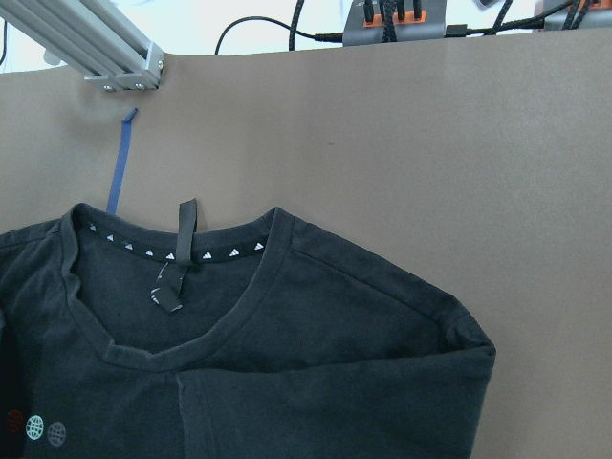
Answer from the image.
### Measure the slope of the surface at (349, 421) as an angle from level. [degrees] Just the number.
2

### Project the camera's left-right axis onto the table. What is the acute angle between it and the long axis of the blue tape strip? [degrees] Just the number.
80

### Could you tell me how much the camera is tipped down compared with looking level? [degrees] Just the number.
69

